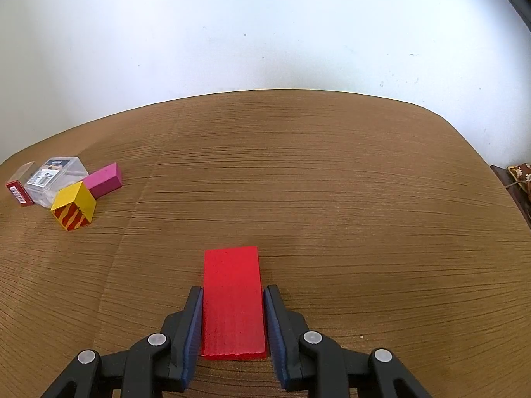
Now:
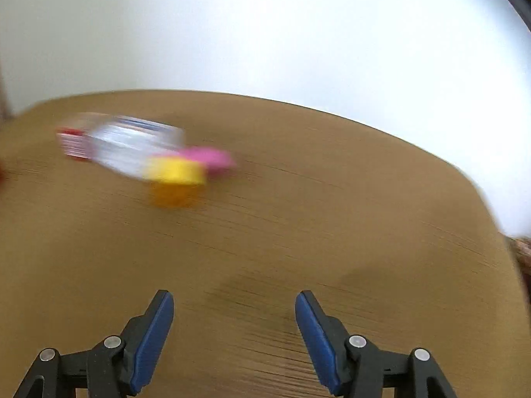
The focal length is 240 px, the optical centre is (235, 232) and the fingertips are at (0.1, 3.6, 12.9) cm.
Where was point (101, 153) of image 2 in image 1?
[38, 194]
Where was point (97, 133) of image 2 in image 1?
[32, 179]
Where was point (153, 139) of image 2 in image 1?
[66, 172]
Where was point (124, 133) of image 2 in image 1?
[48, 174]
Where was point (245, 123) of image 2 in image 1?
[149, 130]
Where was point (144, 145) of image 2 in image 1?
[60, 180]
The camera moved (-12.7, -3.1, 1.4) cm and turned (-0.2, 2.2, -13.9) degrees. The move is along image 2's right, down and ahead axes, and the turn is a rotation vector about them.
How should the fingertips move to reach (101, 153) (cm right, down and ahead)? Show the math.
In image 1: (38, 194)
Lens distortion: too large to triangulate
Depth by eye ≈ 22.0 cm
Right of the camera ≈ -14.6 cm
Down from the camera ≈ -8.6 cm
From the fingertips = (right, down, depth) - fingertips = (-14.6, -8.6, 22.0) - (0.1, 3.6, 12.9) = (-14.7, -12.2, 9.1) cm
Is that point where the fingertips would close? no
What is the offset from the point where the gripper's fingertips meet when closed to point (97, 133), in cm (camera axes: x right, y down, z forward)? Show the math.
In image 1: (32, 179)
Lens distortion: too large to triangulate
Depth by eye ≈ 20.5 cm
Right of the camera ≈ -14.4 cm
Down from the camera ≈ -10.3 cm
From the fingertips = (right, down, depth) - fingertips = (-14.4, -10.3, 20.5) - (0.1, 3.6, 12.9) = (-14.5, -13.9, 7.6) cm
Is that point where the fingertips would close? no
